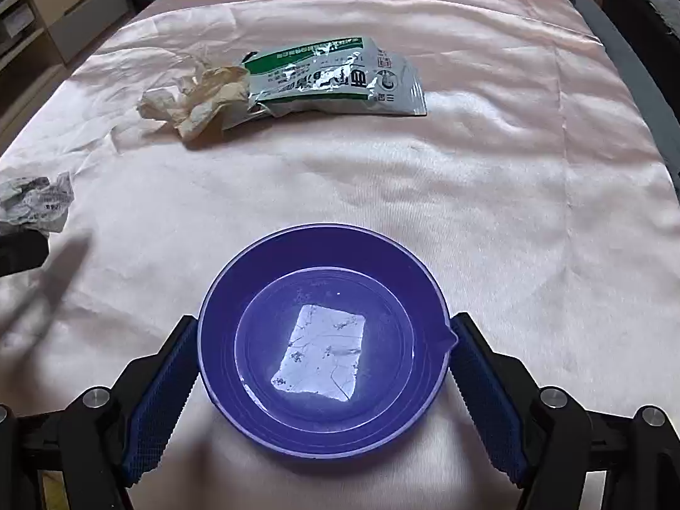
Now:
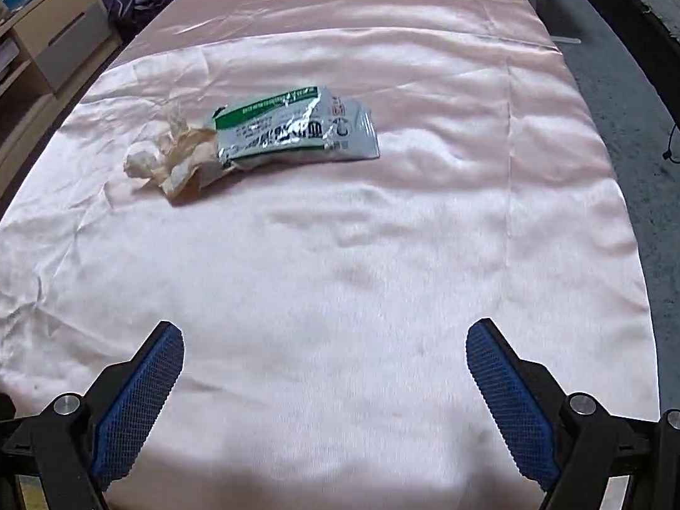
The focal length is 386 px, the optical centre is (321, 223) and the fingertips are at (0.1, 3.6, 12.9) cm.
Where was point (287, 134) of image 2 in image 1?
[327, 79]
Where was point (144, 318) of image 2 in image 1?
[143, 270]
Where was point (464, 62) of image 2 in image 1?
[510, 39]
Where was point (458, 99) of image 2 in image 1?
[507, 71]
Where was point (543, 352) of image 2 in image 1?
[609, 331]
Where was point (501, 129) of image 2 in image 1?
[551, 102]
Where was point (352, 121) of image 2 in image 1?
[398, 75]
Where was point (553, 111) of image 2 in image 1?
[601, 94]
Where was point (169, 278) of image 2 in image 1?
[177, 228]
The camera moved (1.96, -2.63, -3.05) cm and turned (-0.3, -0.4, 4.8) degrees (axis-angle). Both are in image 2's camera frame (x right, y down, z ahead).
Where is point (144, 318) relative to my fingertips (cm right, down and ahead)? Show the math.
Same point in image 1: (143, 270)
Lens distortion: too large to triangulate
Depth ≈ 20.5 cm
Right of the camera ≈ -10.3 cm
Down from the camera ≈ 5.5 cm
From the fingertips = (right, down, depth) - fingertips = (-10.3, 5.5, 20.5) - (0.1, 3.6, 12.9) = (-10.4, 1.9, 7.6) cm
If I closed now, would that point be between the fingertips? no
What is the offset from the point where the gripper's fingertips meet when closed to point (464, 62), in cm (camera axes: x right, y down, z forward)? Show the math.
Same point in image 1: (510, 39)
Lens distortion: too large to triangulate
Depth ≈ 28.0 cm
Right of the camera ≈ 11.7 cm
Down from the camera ≈ -13.2 cm
From the fingertips = (right, down, depth) - fingertips = (11.7, -13.2, 28.0) - (0.1, 3.6, 12.9) = (11.6, -16.8, 15.1) cm
If I closed now, would that point be between the fingertips? no
